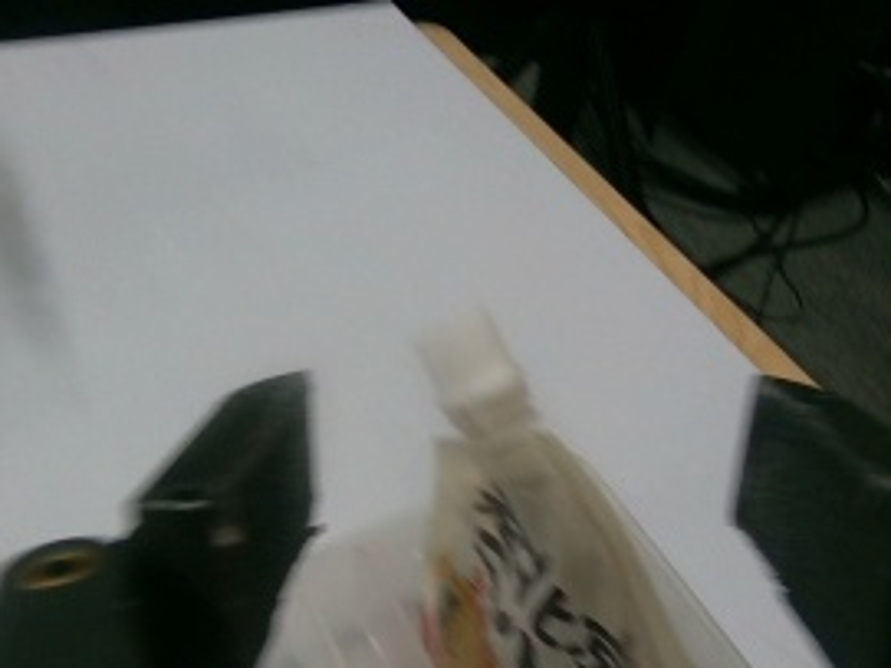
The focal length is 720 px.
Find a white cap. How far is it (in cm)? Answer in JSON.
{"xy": [475, 370], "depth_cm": 14.5}
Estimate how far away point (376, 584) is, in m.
0.285
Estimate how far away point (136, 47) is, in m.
0.531
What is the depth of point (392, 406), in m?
0.345
